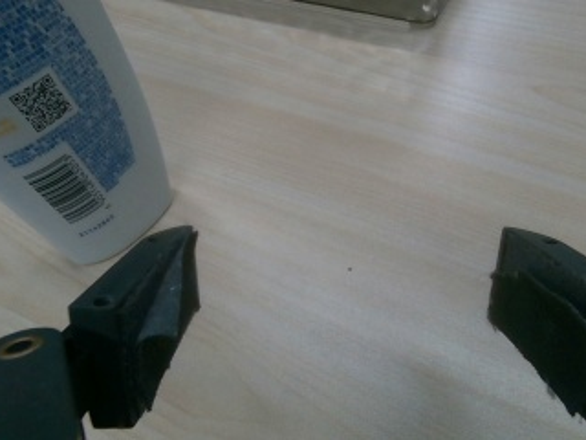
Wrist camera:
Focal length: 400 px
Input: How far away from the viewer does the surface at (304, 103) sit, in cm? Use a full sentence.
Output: The depth of the surface at (304, 103) is 20.8cm.
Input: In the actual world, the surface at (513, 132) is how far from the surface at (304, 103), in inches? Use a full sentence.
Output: A string stretched from the surface at (513, 132) to the surface at (304, 103) would measure 4.0in.
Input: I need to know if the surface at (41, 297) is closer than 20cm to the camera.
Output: Yep.
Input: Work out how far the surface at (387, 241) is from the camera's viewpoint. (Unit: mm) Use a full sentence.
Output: Along the camera's viewing axis, the surface at (387, 241) is 158mm out.
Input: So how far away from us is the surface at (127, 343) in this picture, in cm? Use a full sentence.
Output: The depth of the surface at (127, 343) is 6.5cm.
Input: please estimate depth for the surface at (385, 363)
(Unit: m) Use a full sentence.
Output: From the lens, the surface at (385, 363) is about 0.132m away.
